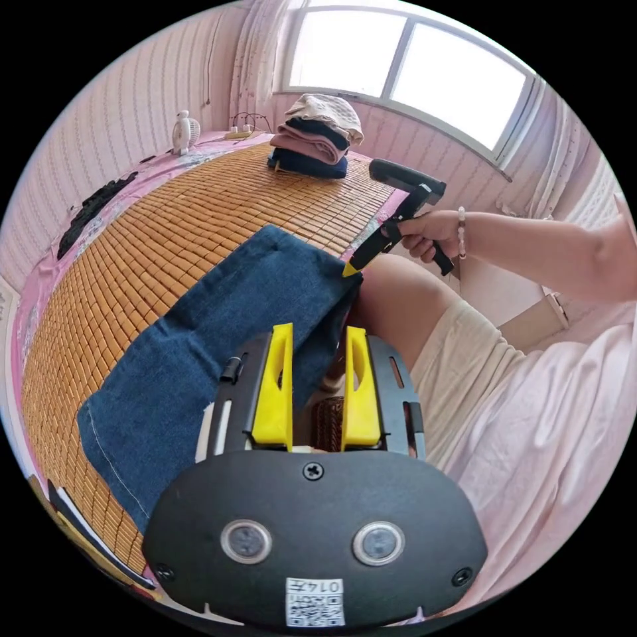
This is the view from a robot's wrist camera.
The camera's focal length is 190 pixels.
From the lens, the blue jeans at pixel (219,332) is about 268 mm away.
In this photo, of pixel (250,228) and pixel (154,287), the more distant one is pixel (250,228).
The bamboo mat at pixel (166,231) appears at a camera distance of 369 mm.
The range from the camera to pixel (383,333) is 322 mm.
